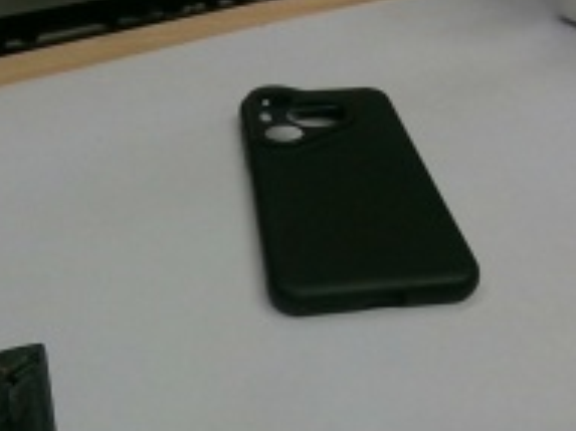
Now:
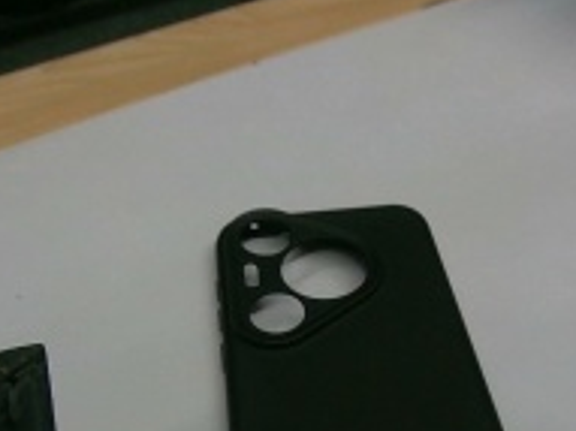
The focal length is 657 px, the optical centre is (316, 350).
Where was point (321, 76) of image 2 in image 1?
[314, 33]
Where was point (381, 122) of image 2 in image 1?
[358, 56]
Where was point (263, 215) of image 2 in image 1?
[274, 90]
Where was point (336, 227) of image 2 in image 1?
[324, 97]
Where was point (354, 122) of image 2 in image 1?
[338, 56]
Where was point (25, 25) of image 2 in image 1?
hidden
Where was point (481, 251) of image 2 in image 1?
[428, 119]
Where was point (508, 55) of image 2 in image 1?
[454, 23]
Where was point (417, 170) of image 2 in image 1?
[384, 80]
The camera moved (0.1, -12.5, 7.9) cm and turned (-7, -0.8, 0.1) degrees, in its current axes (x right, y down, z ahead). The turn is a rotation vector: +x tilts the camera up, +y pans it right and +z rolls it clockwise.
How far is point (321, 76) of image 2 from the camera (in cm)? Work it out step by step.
Same point in image 1: (314, 33)
Lens distortion: small
Without the rotation = (314, 33) rotated by (7, 0.8, -0.1) degrees = (323, -73)
Disparity in y = -73 - 76 = -149 px
Pixels from centre = -73 - 350 = -423 px
Depth = (focal length × move down - pixels from centre × move ahead) / disparity = (657 × (-12.5) - (-423) × 7.9) / (-149) = (-8212.5 - (-3341.7)) / (-149) = -4870.8 / (-149) = 32.7 cm
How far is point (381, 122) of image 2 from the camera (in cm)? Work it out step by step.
Same point in image 1: (358, 56)
Lens distortion: small
Without the rotation = (358, 56) rotated by (7, 0.8, -0.1) degrees = (370, -47)
Disparity in y = -47 - 122 = -169 px
Pixels from centre = -47 - 350 = -397 px
Depth = (focal length × move down - pixels from centre × move ahead) / disparity = (657 × (-12.5) - (-397) × 7.9) / (-169) = (-8212.5 - (-3136.3)) / (-169) = -5076.2 / (-169) = 30.0 cm
